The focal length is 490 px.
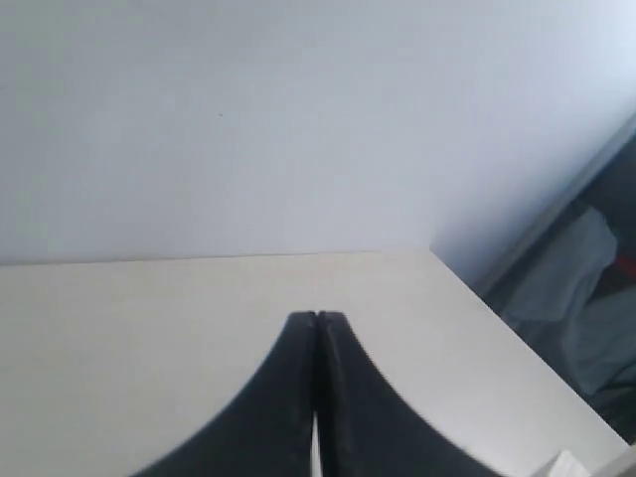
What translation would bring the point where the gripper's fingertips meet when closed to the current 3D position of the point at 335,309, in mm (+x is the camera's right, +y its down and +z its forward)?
(21, 80, 467)

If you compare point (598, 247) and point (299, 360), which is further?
point (598, 247)

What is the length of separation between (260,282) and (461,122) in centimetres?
35.9

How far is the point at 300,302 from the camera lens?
0.56 m

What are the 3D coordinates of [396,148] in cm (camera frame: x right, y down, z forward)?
(10.1, -8.5, 61.8)

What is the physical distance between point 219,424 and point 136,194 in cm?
37.2

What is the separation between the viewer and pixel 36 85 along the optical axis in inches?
12.05

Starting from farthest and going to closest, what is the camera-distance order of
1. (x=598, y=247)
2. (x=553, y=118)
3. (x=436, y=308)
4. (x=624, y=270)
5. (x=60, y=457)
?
(x=624, y=270) > (x=598, y=247) > (x=553, y=118) > (x=436, y=308) > (x=60, y=457)

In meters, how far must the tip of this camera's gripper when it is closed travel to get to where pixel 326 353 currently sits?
0.03

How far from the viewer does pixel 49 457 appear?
0.942 ft

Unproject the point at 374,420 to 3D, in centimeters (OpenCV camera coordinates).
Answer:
(0.8, 3.0, 7.2)

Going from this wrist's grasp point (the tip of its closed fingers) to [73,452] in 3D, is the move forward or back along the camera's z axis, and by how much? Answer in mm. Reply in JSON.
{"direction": "forward", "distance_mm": 177}

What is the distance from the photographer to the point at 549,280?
1.69m

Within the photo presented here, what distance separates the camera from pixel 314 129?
49.3 centimetres

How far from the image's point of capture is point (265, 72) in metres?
0.41

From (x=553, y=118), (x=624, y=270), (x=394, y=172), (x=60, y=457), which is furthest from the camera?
(x=624, y=270)

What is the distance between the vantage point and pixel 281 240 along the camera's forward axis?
60.0cm

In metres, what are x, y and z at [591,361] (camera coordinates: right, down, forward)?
(1.030, 0.543, 1.848)

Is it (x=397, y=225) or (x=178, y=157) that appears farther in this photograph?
(x=397, y=225)

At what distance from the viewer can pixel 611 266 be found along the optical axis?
1.91 meters

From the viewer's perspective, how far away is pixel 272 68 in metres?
0.41

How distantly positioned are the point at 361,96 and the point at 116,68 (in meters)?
0.25

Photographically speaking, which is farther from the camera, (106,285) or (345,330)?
(106,285)

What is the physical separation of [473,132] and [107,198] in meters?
0.53

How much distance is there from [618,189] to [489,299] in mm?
702

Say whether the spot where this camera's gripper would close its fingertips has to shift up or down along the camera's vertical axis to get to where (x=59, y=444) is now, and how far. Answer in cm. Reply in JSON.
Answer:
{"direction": "down", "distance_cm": 10.5}

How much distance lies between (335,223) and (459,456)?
58.9 centimetres
